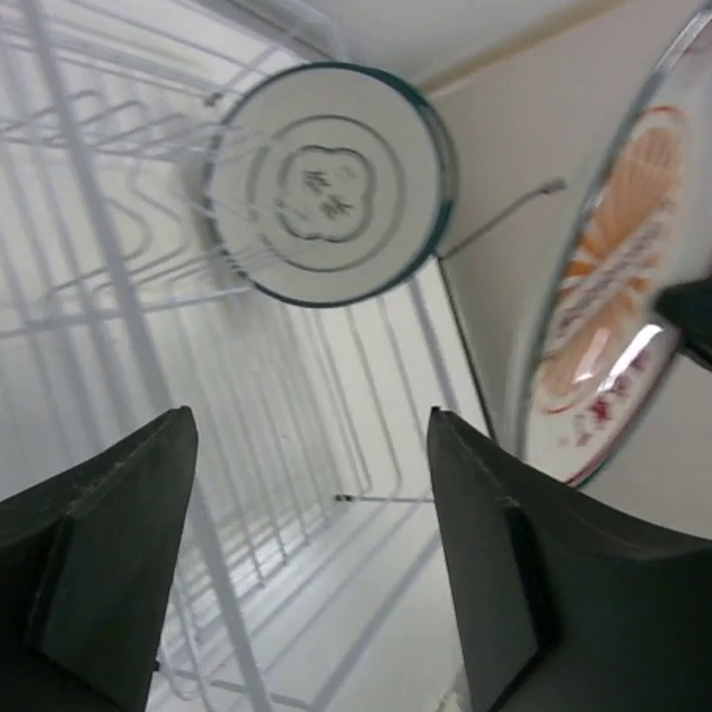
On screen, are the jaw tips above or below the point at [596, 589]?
above
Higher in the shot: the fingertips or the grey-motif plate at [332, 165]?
the grey-motif plate at [332, 165]
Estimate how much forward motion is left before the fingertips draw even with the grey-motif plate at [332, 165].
approx. 316 mm
